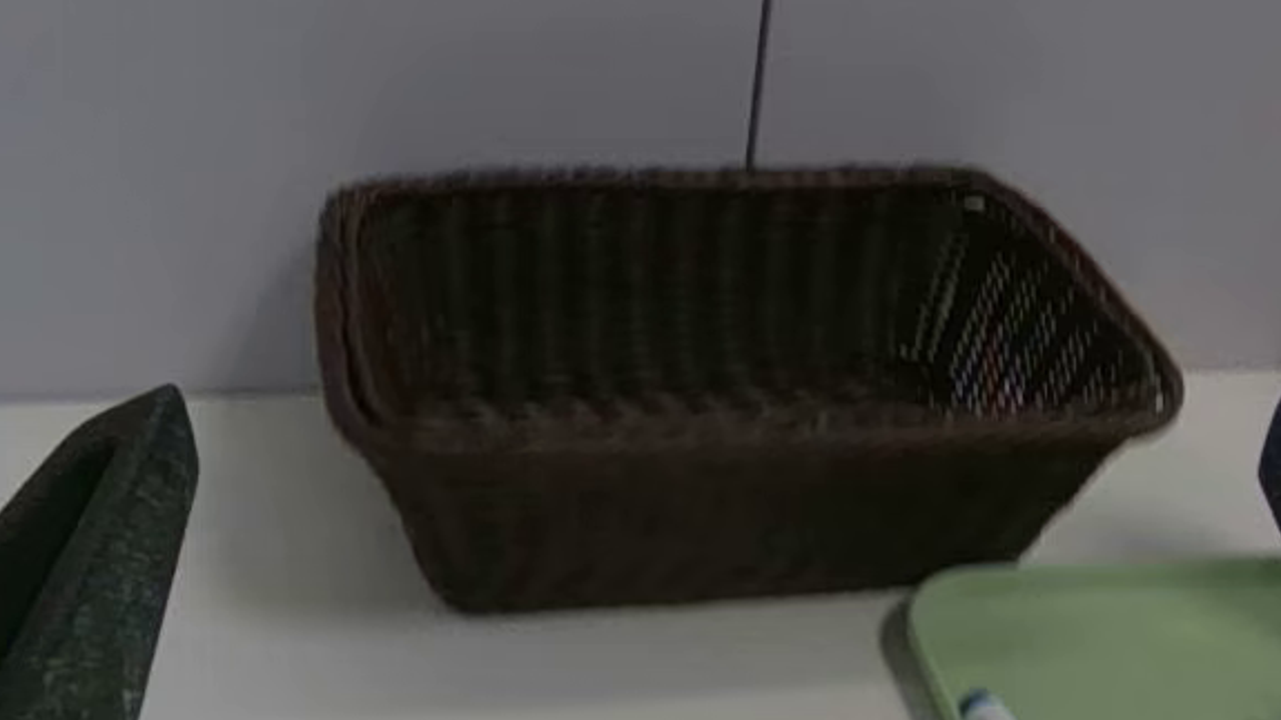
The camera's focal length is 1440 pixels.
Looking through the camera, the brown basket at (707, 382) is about 0.64 m away.
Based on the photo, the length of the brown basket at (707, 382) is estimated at 0.29 m.
